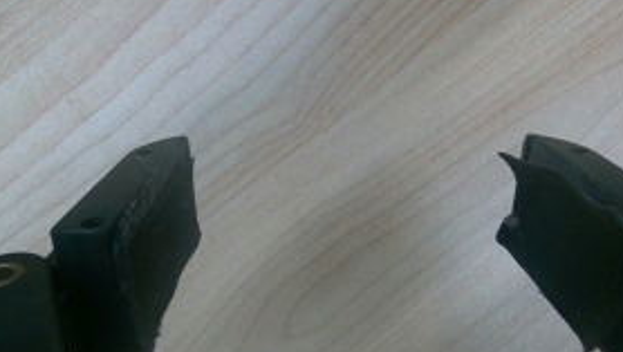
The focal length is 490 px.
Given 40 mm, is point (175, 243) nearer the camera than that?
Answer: no
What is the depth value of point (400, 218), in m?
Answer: 0.160
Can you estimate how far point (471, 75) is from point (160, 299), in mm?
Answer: 123
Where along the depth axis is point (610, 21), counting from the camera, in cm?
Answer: 16.1
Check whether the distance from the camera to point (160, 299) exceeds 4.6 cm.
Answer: yes
